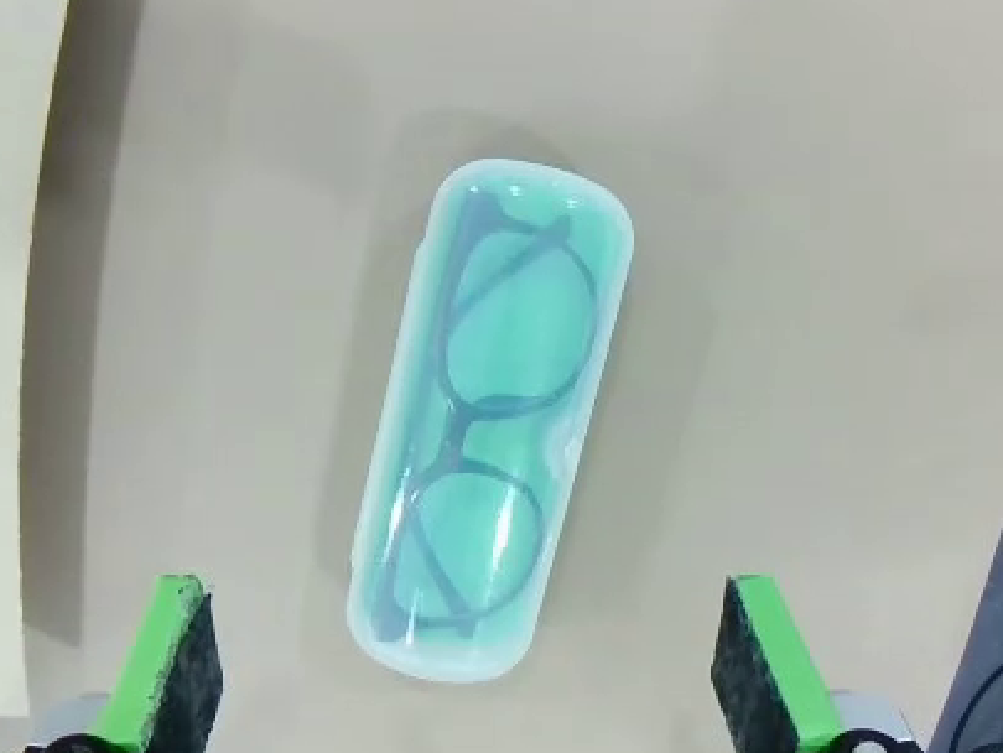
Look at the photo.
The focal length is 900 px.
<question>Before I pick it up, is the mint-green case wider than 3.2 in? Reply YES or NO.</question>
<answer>NO.</answer>
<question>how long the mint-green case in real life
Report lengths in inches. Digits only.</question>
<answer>6.4</answer>
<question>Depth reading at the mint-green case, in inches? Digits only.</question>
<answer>10.4</answer>
